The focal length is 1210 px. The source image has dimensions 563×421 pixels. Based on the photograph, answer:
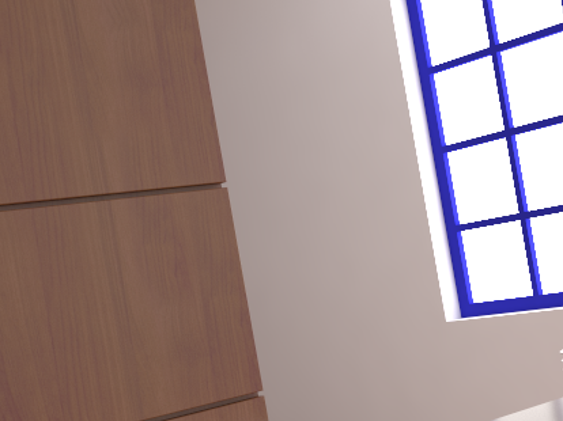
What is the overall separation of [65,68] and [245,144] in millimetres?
3843

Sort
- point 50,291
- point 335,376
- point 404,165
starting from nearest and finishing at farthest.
1. point 50,291
2. point 404,165
3. point 335,376

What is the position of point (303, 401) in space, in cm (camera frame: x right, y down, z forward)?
(11, 93, 581)

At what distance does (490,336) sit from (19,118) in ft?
10.2

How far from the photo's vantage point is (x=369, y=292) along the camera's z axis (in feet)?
17.6

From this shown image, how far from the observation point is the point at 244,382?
2.25 m

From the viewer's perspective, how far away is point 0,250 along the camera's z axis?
2.00 m

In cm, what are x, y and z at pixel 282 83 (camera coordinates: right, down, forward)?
(1, -59, 569)

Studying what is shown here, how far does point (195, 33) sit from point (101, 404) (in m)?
0.72

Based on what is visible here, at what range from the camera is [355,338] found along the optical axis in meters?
5.47

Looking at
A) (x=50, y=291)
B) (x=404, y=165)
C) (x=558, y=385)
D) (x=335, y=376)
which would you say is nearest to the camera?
(x=50, y=291)

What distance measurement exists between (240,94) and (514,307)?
6.14 feet

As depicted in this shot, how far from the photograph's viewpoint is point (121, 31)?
2.20 m

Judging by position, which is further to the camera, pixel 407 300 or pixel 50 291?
pixel 407 300

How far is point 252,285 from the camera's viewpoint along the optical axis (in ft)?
19.8

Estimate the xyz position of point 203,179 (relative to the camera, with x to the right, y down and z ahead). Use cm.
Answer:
(-14, -6, 226)

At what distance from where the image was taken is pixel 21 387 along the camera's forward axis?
1982 millimetres

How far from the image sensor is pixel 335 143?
5.44m

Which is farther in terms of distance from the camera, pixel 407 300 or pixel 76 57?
pixel 407 300

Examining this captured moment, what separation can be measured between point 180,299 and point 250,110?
3.76 metres

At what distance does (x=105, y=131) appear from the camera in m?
2.15

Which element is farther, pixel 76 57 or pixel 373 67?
pixel 373 67

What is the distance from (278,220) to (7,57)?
380 cm
